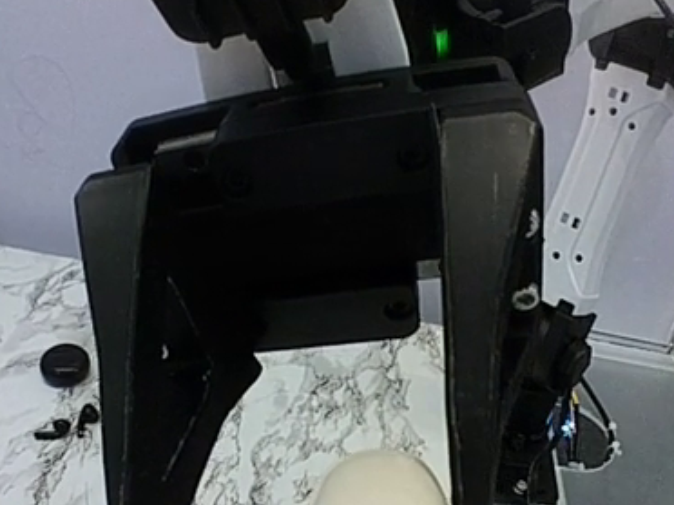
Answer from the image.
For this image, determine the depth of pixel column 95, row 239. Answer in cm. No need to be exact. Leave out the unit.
12

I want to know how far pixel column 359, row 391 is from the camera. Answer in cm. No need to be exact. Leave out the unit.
56

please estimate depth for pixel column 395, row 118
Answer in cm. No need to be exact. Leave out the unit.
12

